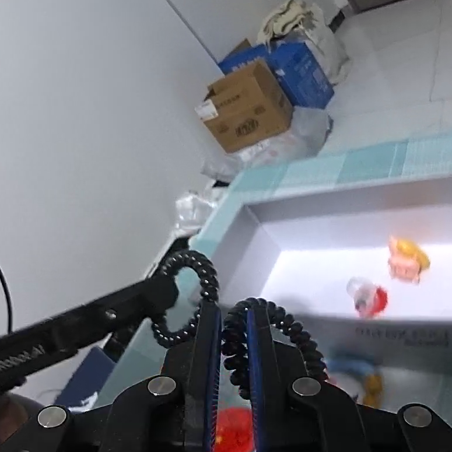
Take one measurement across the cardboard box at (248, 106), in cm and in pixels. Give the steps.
Real size ≈ 28.3 cm
Edge pixels: (209, 130), (280, 88)
Apparent size = √((280 − 209)² + (130 − 88)²) = 82 px
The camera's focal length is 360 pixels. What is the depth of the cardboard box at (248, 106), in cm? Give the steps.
Distance from the camera = focal length × real size ÷ apparent size = 360 × 28.3 ÷ 82 = 124.2 cm
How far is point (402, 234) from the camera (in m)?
0.229
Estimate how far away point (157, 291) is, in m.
0.179
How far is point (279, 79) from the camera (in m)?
1.245
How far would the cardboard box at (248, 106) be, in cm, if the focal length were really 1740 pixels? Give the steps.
Distance from the camera = focal length × real size ÷ apparent size = 1740 × 28.3 ÷ 82 = 600.5 cm
